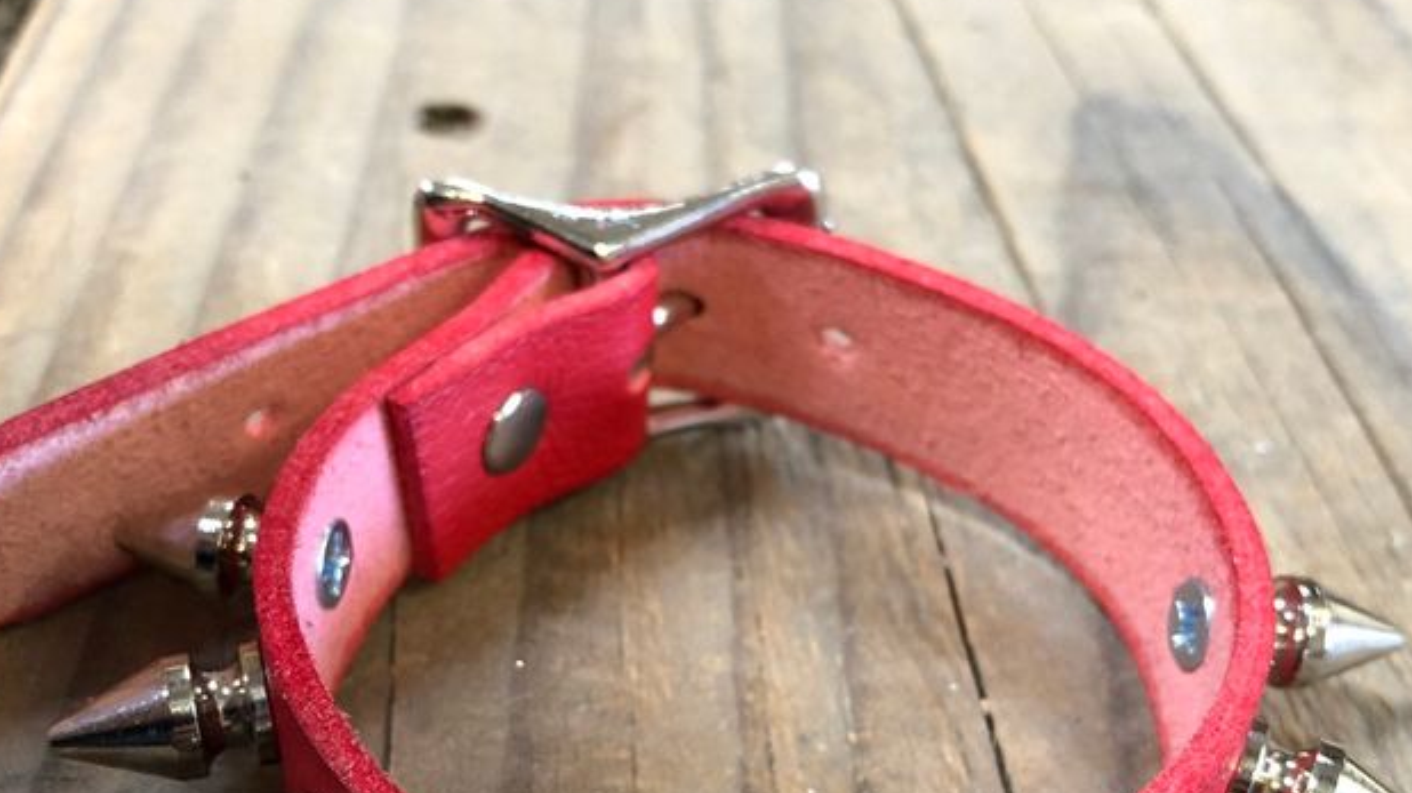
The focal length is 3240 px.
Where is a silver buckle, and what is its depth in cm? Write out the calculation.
Pixel: (611, 225)
Endpoints: (419, 225), (821, 206)
Apparent span = sqrt((821 - 419)**2 + (225 - 206)**2) = 402 px
Physical span ~ 3.0 cm
Depth = focal length * physical span / apparent span = 3240 * 3.0 / 402 = 24.2 cm
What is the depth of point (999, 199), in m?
0.280
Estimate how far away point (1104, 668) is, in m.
0.235
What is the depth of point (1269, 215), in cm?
27.8
